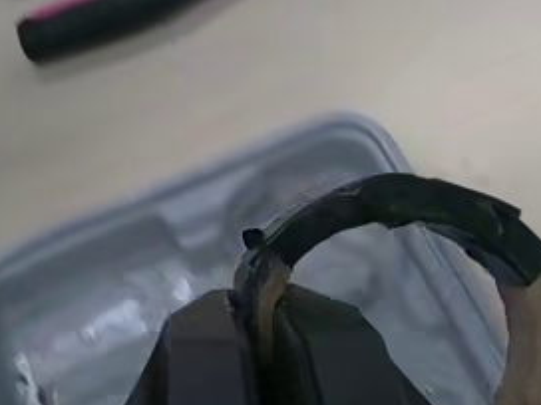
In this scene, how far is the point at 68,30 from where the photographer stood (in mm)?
232

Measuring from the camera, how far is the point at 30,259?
19.7cm

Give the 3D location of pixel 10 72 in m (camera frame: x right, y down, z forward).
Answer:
(-0.084, -0.043, 0.250)

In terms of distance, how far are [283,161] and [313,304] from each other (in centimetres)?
12.1

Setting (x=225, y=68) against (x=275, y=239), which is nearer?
(x=275, y=239)

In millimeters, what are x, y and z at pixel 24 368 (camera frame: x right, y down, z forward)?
(-63, 43, 195)

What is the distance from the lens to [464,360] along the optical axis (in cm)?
18.3

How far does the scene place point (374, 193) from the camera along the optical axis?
8.9cm

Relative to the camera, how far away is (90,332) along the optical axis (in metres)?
0.198

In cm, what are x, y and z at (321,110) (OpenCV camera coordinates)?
(1.4, -2.7, 23.2)

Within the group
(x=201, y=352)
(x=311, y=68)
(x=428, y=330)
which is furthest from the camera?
(x=311, y=68)

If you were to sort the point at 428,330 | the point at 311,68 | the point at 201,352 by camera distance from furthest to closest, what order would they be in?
the point at 311,68 → the point at 428,330 → the point at 201,352

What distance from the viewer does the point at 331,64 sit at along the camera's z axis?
0.239 metres

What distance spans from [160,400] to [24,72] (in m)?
0.201

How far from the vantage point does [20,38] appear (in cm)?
23.3

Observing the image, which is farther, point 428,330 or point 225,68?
point 225,68

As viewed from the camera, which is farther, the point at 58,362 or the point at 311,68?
the point at 311,68

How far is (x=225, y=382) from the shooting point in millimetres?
71

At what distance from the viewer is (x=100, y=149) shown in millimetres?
232

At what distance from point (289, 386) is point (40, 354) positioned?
13.5 centimetres

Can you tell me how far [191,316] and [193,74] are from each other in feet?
0.556

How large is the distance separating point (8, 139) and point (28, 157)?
0.034ft
